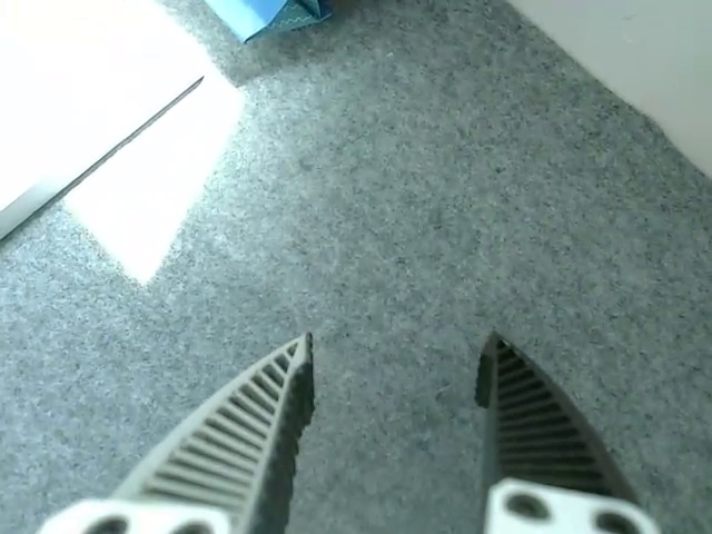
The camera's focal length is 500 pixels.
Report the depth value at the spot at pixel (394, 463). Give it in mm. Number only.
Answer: 284
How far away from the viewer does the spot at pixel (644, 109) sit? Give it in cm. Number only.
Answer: 39.2
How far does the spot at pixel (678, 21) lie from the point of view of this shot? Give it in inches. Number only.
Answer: 13.3
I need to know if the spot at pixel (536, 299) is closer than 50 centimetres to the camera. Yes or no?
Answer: yes
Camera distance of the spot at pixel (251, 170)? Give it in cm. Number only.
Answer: 32.2
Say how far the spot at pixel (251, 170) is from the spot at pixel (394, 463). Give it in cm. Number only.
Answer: 19.7
